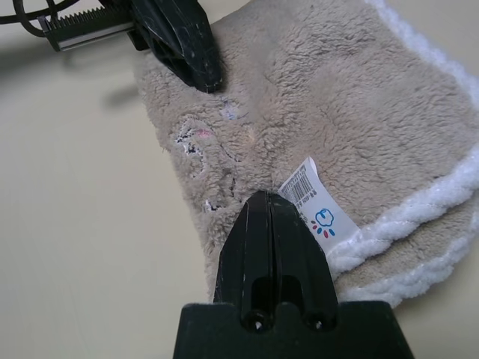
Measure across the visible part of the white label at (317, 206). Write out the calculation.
Physical span: about 3.2 cm
Edges: (293, 173), (342, 240)
Apparent span = sqrt((342 - 293)^2 + (240 - 173)^2) = 83 px
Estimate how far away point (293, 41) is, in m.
0.143
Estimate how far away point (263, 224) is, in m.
0.095
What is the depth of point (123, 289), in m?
0.118
